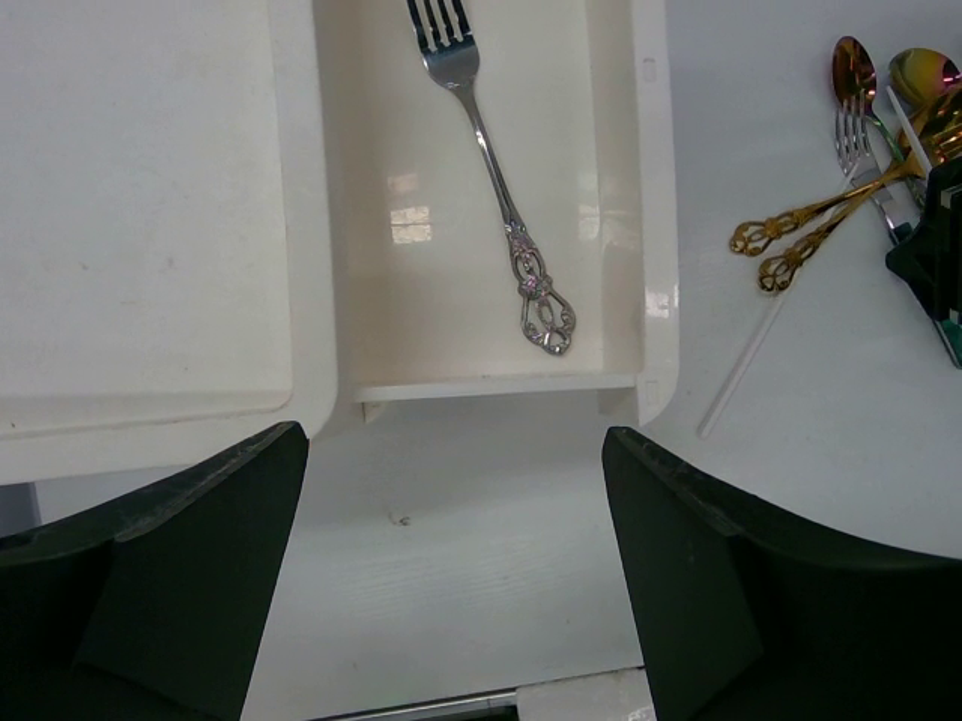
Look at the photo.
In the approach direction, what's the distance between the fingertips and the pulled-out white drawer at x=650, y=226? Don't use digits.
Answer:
ten centimetres
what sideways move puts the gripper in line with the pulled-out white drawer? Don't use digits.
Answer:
seven centimetres right
